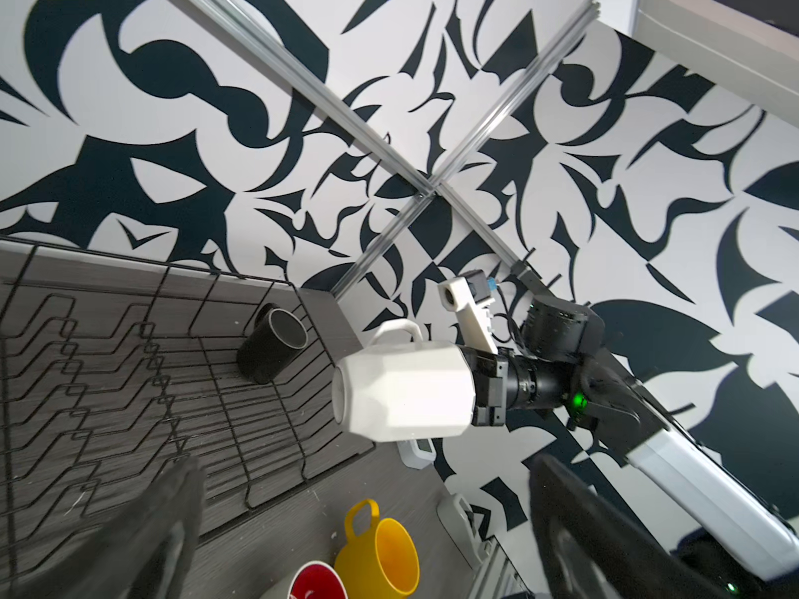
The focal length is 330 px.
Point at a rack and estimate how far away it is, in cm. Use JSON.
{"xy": [36, 417], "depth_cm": 35.8}
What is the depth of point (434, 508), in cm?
71.5
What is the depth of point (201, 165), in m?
0.56
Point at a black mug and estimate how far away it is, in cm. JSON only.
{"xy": [268, 350], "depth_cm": 54.0}
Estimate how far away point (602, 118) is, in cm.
75.9
